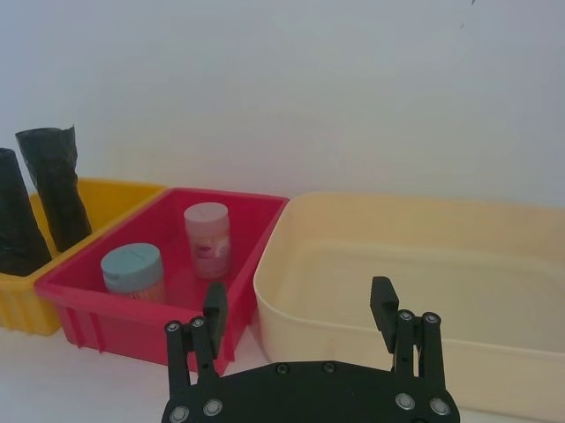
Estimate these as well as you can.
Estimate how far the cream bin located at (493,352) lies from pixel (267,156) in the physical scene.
It comes to 394 mm.
